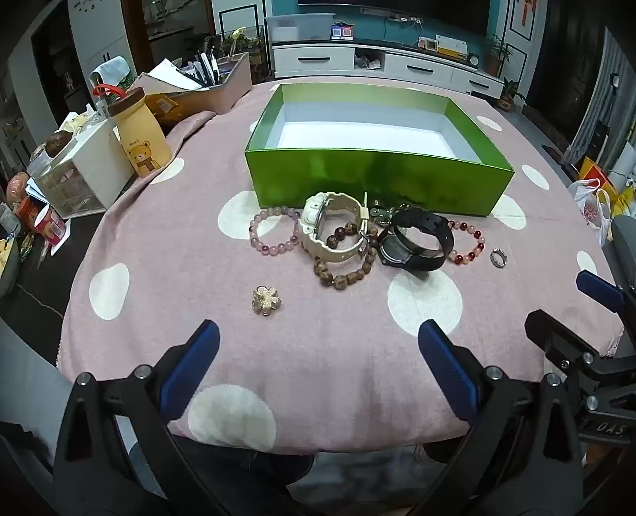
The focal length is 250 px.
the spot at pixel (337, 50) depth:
1324 mm
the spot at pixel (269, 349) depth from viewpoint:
174 mm
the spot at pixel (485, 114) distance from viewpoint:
451 mm
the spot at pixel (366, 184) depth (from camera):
223 mm
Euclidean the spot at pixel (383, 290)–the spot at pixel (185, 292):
177 mm
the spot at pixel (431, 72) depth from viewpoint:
1403 mm
